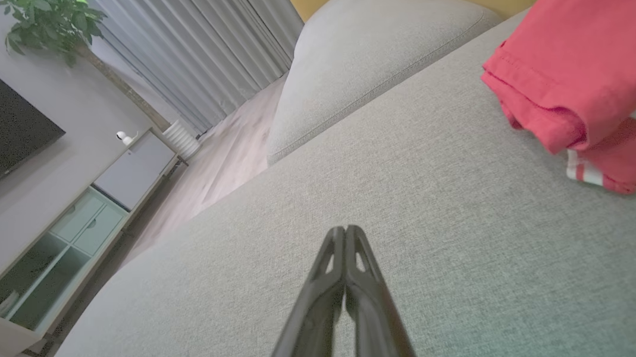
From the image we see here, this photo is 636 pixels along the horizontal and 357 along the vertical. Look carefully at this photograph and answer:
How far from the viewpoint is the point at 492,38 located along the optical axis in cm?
33.9

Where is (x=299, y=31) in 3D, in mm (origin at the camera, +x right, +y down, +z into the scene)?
(-198, -1638, 3485)

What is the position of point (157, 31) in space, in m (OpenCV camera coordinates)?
(-1.783, -1.640, 3.567)

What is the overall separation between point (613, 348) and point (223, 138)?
320.6 centimetres

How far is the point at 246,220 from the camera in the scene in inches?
14.00

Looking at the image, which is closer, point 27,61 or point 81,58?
point 27,61

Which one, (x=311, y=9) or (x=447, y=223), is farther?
(x=311, y=9)

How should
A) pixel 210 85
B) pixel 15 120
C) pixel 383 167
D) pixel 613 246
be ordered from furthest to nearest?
1. pixel 210 85
2. pixel 15 120
3. pixel 383 167
4. pixel 613 246

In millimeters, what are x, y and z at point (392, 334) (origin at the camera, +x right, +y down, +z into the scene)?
(16, 33, 58)

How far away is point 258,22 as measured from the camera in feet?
11.37

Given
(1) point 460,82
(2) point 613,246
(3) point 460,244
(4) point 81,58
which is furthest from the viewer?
(4) point 81,58

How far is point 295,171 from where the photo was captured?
0.37m

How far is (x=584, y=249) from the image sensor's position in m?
0.12

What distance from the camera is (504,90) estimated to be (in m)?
0.20

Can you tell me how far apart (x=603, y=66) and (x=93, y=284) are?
9.014ft

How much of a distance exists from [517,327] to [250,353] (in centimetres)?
17.4

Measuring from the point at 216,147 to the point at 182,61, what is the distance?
1.47 metres

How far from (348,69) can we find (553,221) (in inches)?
22.56

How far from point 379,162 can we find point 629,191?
0.570 feet

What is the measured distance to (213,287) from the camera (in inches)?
11.38

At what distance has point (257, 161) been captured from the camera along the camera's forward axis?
1845 millimetres

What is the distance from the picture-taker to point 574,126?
0.14 m

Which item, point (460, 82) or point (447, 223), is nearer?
point (447, 223)
